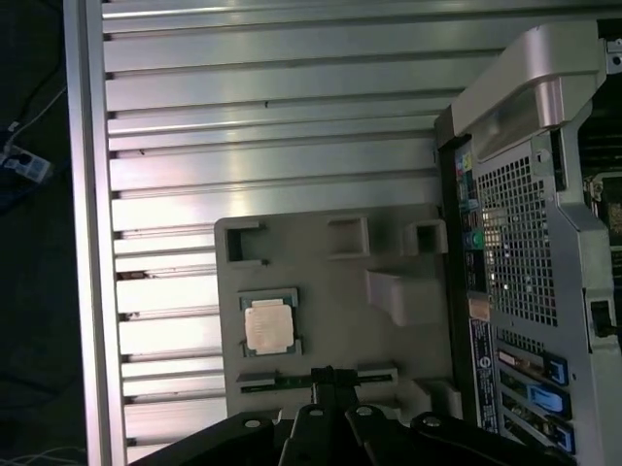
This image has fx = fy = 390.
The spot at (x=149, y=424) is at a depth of 14.4 inches.
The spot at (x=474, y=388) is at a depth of 14.0 inches.
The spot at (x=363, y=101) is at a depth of 15.0 inches.
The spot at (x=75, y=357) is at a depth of 45.1 inches.
